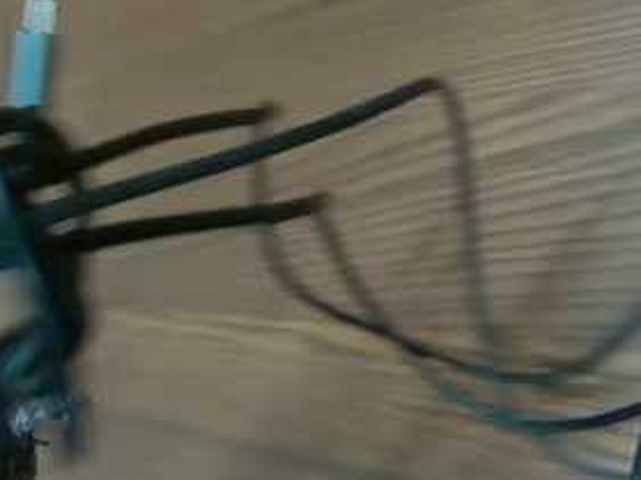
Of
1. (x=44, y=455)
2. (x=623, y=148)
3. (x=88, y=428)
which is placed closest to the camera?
(x=623, y=148)

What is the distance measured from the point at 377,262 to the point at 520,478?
134 mm

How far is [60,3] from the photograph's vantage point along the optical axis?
2.448ft

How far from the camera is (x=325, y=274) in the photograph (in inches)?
17.39

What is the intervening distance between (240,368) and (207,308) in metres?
0.053

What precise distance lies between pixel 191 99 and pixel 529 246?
30.6 centimetres

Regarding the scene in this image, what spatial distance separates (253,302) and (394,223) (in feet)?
0.384

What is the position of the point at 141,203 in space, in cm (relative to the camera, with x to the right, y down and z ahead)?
(-13.9, -3.0, 58.6)

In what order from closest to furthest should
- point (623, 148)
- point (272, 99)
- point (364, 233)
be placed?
1. point (623, 148)
2. point (364, 233)
3. point (272, 99)

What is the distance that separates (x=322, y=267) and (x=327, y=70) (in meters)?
0.125

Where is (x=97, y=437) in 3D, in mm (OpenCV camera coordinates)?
(-167, 147, 577)

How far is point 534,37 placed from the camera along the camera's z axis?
368 millimetres

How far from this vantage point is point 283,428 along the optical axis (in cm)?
44.7

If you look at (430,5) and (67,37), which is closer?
(430,5)

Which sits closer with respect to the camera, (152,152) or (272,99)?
(272,99)

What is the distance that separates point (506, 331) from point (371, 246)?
0.318ft

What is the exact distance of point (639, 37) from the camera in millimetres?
331

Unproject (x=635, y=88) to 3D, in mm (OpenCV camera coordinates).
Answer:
(143, -69, 329)

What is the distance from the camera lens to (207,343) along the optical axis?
0.505 metres

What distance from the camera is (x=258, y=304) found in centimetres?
47.7

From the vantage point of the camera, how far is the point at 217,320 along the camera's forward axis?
0.503 m

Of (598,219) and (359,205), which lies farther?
(359,205)

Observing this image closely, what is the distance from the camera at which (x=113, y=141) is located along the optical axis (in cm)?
63.0
